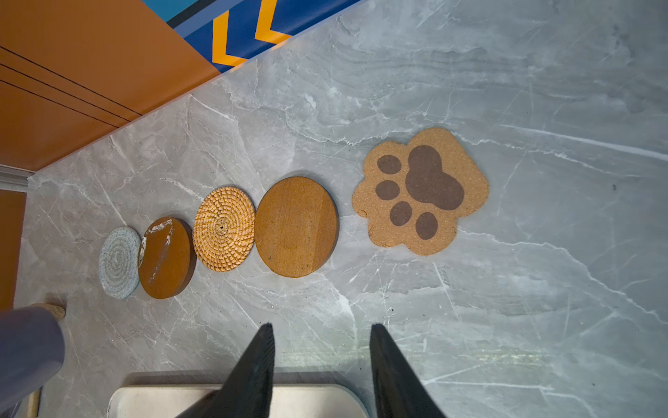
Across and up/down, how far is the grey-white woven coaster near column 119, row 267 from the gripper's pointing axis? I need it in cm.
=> The gripper should go 33.9 centimetres left and 16.7 centimetres down.
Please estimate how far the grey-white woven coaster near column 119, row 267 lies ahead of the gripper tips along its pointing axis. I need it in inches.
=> About 9.1 inches, forward only.
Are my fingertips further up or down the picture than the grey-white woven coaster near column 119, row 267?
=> The fingertips are further down in the picture.
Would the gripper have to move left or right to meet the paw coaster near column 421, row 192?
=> It's right for the paw coaster near column 421, row 192.
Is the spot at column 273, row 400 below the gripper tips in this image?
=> Yes.
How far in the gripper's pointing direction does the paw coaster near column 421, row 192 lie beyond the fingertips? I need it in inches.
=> 6.1 inches.
